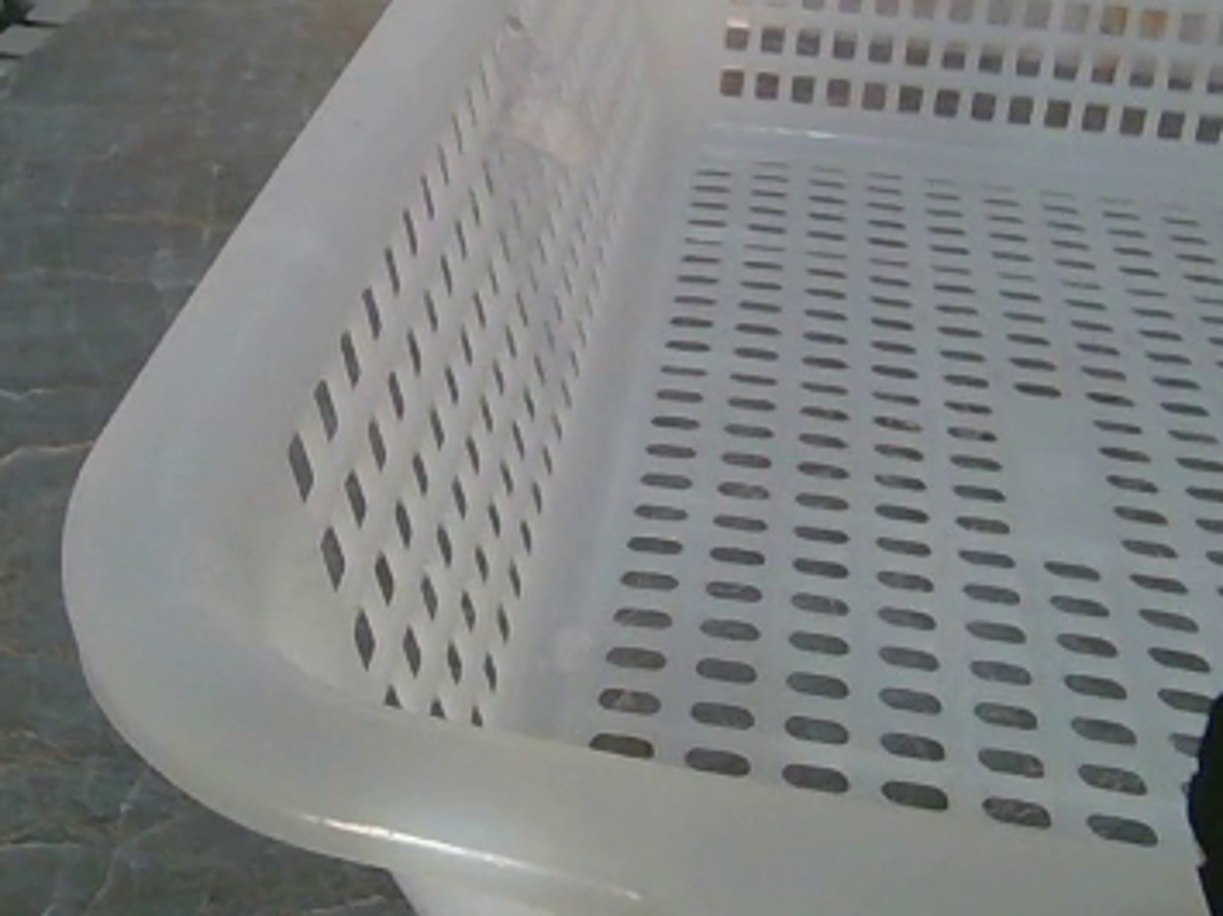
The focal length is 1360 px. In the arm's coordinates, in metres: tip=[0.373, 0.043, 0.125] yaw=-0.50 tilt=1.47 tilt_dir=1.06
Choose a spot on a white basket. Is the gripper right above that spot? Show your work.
White basket: pixel (914, 280)
Spot straight below the gripper: (512, 852)
Gap right in the picture ~ 0.105 m
Gap up in the picture ~ 0.228 m
Picture right, in the arm's axes = (cos(yaw), sin(yaw)) = (cos(-0.50), sin(-0.50)) = (0.878, -0.479)
Picture up, in the arm's axes = (-sin(yaw), cos(yaw)) = (0.479, 0.878)
Move = gap right * picture right + gap up * picture up = 0.105 * (0.878, -0.479) + 0.228 * (0.479, 0.878) = (0.201, 0.150) m
Target = tip + move = (0.373, 0.043) + (0.201, 0.150) = (0.574, 0.193) m
Distance to move = sqrt(0.201**2 + 0.150**2) = 0.251 m
Lined up (within 0.02 m)? 0.251 >= 0.02, so no
